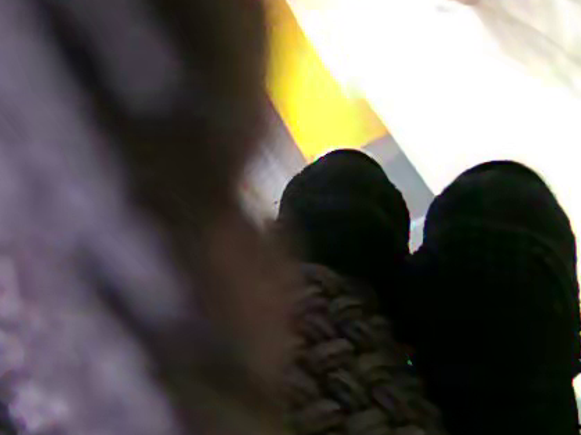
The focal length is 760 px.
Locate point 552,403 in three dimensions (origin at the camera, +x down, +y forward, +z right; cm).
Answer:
(2.0, 8.2, 2.9)

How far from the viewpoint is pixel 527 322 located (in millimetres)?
83

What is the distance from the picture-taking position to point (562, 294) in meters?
0.085

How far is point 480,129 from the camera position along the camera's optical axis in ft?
1.227

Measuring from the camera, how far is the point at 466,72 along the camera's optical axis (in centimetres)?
35.2

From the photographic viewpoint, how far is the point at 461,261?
0.085m

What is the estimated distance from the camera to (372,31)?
46.7 centimetres

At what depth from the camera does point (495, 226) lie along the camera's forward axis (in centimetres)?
8.5

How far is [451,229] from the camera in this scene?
0.286 feet

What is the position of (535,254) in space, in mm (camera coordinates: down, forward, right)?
(4, 84, 27)

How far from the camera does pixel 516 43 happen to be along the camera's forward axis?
0.947 ft
